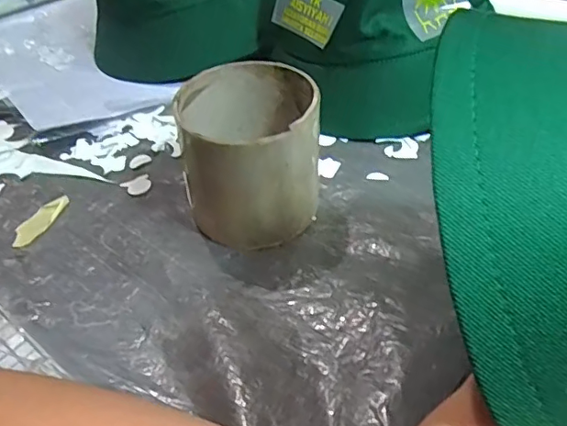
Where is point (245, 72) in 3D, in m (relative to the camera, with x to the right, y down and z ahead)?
(-0.026, -0.094, 0.373)

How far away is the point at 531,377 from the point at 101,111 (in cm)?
50.3

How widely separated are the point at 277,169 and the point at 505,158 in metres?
0.198

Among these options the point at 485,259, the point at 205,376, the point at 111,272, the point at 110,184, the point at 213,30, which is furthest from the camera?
the point at 213,30

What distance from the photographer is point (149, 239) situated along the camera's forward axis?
1.212 feet

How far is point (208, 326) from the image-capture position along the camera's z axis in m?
0.310

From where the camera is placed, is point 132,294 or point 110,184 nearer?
point 132,294

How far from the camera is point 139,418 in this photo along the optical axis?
0.211 meters

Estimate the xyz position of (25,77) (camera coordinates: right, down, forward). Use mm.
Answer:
(-260, -136, 558)

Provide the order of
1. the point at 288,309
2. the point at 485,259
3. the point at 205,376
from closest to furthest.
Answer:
the point at 485,259 < the point at 205,376 < the point at 288,309

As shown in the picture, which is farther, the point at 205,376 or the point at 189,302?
the point at 189,302

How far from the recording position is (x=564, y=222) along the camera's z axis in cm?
12.5

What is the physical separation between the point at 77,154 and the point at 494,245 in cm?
39.6

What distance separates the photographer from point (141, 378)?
0.294 metres

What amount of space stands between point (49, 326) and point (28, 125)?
214 mm

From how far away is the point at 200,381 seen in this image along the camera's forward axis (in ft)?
0.946

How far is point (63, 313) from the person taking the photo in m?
0.332

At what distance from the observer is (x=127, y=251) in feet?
1.205

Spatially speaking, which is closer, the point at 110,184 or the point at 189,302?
the point at 189,302

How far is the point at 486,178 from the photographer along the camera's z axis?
0.425 feet

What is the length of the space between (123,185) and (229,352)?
18.2 cm

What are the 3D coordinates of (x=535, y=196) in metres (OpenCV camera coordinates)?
(0.058, -0.004, 0.127)

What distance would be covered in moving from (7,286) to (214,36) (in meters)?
0.309
